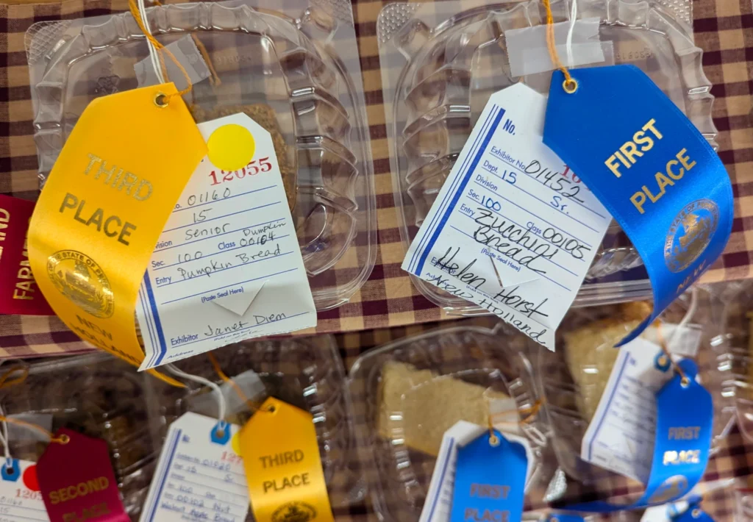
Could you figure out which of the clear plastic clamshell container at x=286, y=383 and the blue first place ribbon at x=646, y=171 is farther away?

the clear plastic clamshell container

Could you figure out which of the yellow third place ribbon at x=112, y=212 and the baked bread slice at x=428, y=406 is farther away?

the baked bread slice

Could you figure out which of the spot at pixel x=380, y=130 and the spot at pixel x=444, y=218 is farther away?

the spot at pixel x=380, y=130

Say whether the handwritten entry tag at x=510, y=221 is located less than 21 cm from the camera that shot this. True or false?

false

